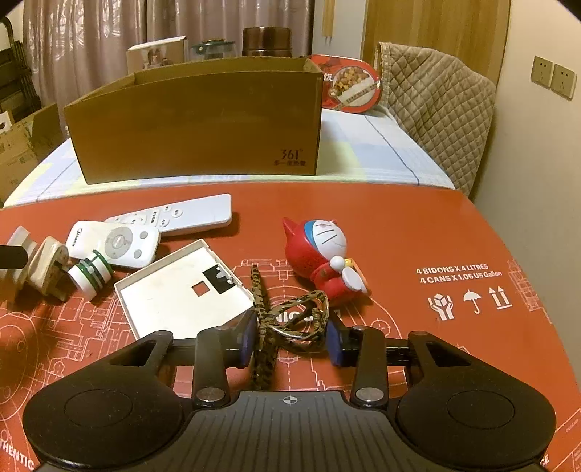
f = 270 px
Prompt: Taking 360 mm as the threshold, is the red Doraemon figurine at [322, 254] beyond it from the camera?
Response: No.

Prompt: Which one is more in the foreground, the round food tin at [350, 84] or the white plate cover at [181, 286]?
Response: The white plate cover.

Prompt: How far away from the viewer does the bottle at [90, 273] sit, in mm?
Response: Around 173 mm.

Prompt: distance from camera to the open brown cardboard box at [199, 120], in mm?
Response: Around 267 mm.

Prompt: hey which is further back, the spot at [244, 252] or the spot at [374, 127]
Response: The spot at [374, 127].

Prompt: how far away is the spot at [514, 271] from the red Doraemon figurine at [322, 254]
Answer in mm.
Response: Around 229 mm.

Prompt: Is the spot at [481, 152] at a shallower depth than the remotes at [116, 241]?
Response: No.

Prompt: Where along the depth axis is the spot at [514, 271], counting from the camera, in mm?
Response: Around 222 mm.

